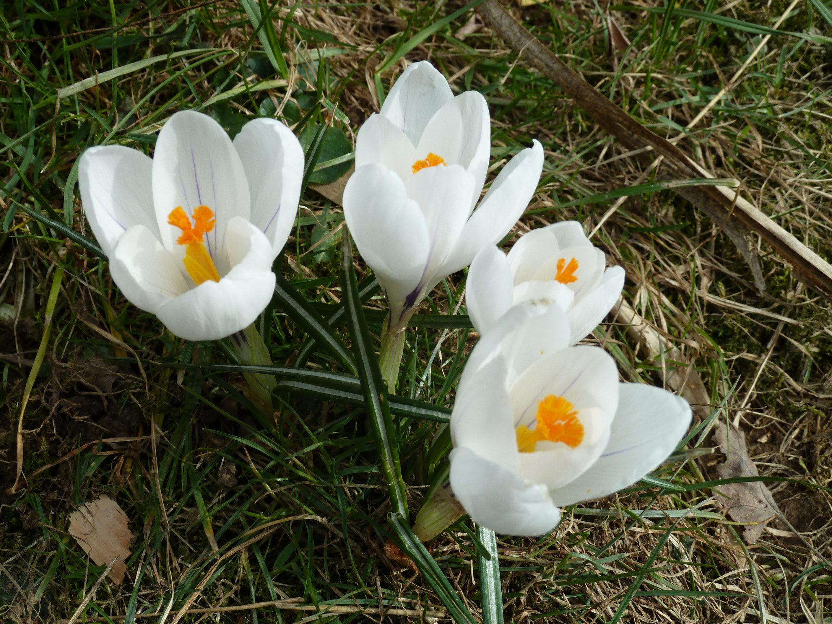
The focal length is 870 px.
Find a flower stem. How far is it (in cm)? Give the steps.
Location: (254, 356)
Endpoints: (243, 330), (269, 407)
Size in the image = √((269 − 243)² + (407 − 330)²) = 81 px
Physical size ≈ 1.8 cm
Depth = focal length × physical size / size in the image = 870 × 1.8 / 81 = 19.3 cm
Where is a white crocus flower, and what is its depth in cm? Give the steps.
Location: (428, 188)
Endpoints: (399, 330), (446, 81)
Size in the image = √((446 − 399)² + (330 − 81)²) = 253 px
Physical size ≈ 4.9 cm
Depth = focal length × physical size / size in the image = 870 × 4.9 / 253 = 16.8 cm
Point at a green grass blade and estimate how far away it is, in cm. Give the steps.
Location: (371, 381)
Endpoints: (343, 229), (404, 516)
Size in the image = √((404 − 343)² + (516 − 229)²) = 293 px
Physical size ≈ 5.6 cm
Depth = focal length × physical size / size in the image = 870 × 5.6 / 293 = 16.6 cm
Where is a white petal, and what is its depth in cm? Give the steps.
Location: (387, 231)
Endpoints: (365, 165), (402, 311)
Size in the image = √((402 − 365)² + (311 − 165)²) = 151 px
Physical size ≈ 2.8 cm
Depth = focal length × physical size / size in the image = 870 × 2.8 / 151 = 16.1 cm
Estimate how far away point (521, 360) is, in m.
0.156
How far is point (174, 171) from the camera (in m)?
0.174
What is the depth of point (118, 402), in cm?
21.9
